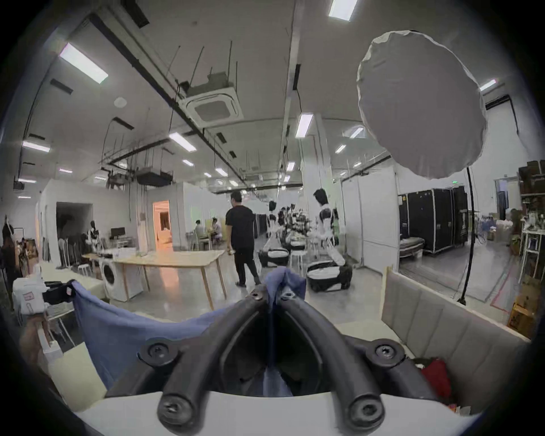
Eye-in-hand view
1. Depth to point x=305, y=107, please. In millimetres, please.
4957
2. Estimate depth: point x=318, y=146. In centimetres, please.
562
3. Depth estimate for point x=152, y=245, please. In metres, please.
6.39
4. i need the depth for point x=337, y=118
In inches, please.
219
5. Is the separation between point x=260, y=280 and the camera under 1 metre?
no
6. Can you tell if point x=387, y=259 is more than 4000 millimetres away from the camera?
no
